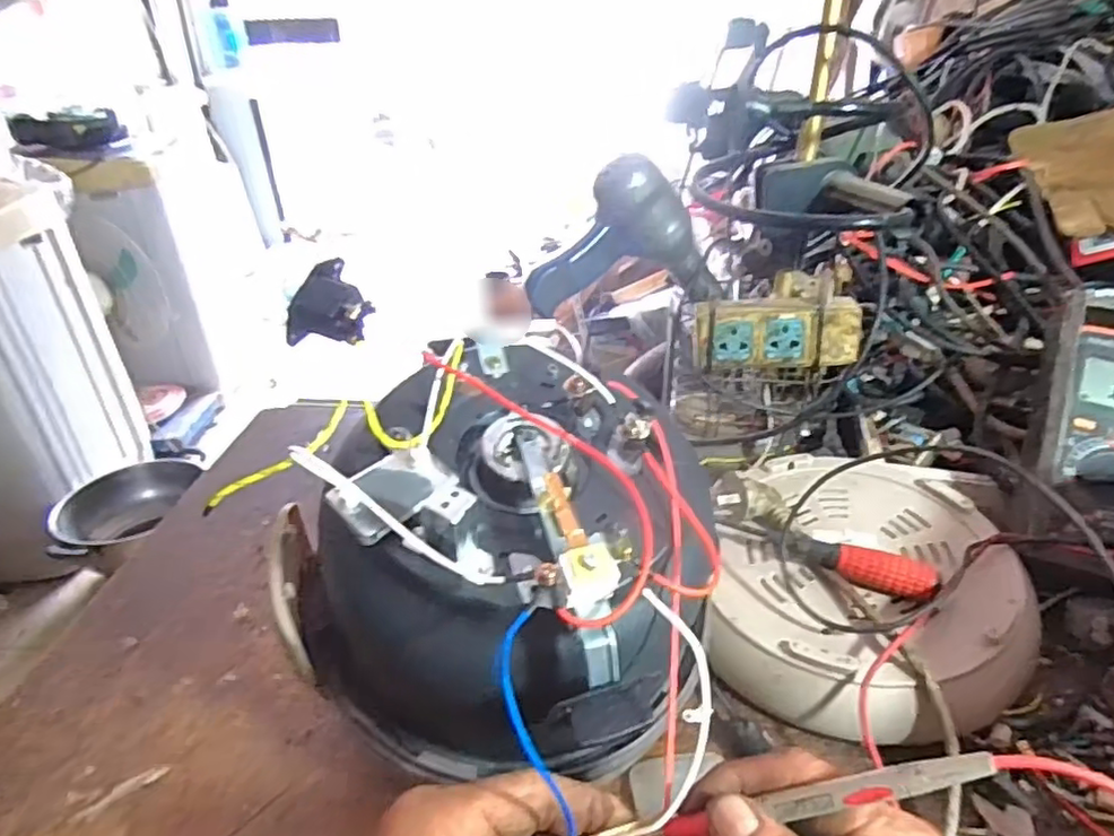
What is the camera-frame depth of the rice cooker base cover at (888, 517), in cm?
46.4
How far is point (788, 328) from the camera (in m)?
0.587
